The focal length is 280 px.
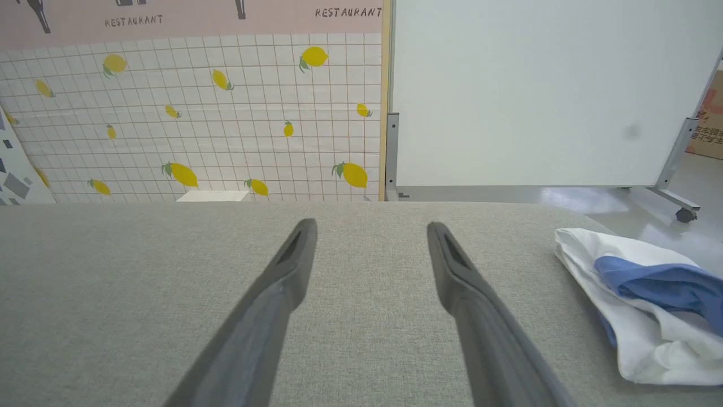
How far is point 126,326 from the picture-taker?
0.730 feet

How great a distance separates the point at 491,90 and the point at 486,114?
8.0 cm

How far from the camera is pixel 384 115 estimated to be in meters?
0.84

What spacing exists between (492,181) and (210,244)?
3.486ft

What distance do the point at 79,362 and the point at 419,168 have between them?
1033 millimetres

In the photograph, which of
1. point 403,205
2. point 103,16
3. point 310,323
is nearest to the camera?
point 310,323

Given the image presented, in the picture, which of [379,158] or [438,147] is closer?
[379,158]

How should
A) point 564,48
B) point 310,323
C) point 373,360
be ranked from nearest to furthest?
point 373,360
point 310,323
point 564,48

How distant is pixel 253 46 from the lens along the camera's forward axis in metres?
0.76

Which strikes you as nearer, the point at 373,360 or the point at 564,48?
the point at 373,360

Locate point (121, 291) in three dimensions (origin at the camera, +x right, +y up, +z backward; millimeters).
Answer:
(-228, -85, -256)

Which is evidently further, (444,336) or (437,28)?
(437,28)

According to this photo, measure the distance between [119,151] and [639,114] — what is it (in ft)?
6.06

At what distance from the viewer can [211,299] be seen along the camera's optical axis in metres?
0.25

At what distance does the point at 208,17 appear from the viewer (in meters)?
0.72

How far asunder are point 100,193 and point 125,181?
0.14m

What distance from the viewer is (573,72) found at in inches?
35.95

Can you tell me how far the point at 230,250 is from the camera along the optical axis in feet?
1.03

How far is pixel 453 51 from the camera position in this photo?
897 millimetres

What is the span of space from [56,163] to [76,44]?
0.46 meters

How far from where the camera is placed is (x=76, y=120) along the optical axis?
869mm

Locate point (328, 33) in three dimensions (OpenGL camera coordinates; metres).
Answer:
(-0.087, 0.457, -0.739)

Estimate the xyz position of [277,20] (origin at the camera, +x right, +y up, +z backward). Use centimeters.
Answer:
(-22.4, 48.6, -72.8)
